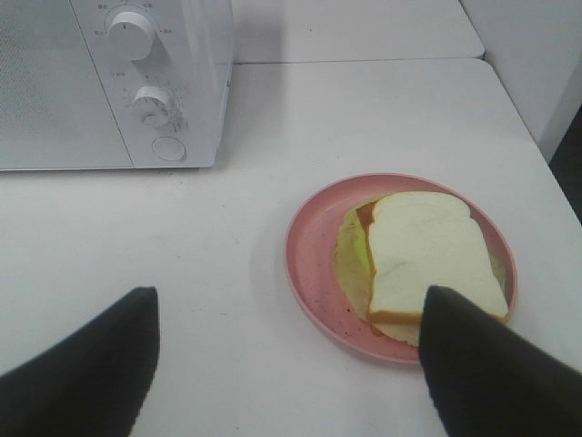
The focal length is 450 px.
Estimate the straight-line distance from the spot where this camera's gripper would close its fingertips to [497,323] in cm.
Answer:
5.0

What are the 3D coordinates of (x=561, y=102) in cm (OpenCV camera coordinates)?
(30.9, -11.2, 52.5)

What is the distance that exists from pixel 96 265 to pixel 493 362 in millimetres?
443

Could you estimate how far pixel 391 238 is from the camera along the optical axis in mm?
410

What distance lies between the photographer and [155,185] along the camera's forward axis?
0.53 m

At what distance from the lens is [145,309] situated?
0.11 metres

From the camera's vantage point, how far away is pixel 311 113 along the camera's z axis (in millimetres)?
617

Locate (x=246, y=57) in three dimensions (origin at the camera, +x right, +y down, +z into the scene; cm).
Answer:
(-6.9, -22.3, 71.0)

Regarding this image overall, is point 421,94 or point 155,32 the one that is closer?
point 155,32

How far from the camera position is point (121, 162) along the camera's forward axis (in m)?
0.52

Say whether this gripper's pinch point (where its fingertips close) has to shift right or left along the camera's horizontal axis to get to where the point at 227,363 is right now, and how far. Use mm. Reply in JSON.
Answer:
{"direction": "left", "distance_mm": 54}

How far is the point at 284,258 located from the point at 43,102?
11.33 inches

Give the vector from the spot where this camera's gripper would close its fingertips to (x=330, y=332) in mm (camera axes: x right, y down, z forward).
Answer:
(33, 78, 258)

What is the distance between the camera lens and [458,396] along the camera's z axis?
0.10m

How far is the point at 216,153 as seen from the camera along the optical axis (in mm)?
568

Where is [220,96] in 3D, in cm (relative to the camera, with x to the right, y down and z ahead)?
(-8.8, -12.9, 56.5)

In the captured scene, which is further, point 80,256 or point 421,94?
point 421,94

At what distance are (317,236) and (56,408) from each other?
1.320 ft

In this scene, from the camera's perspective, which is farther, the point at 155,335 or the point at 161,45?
the point at 161,45

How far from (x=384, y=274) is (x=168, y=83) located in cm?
27.0

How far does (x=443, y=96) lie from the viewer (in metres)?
0.64

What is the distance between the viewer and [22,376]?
0.08 m

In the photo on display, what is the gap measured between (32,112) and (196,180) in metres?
0.18

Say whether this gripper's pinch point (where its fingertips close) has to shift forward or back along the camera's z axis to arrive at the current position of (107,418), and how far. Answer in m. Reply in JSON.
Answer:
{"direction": "back", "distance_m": 0.031}

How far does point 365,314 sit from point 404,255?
0.201 feet

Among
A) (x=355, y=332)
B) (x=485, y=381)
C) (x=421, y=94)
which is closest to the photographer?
(x=485, y=381)

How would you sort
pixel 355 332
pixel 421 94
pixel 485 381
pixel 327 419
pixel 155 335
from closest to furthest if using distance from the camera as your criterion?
pixel 485 381 → pixel 155 335 → pixel 327 419 → pixel 355 332 → pixel 421 94
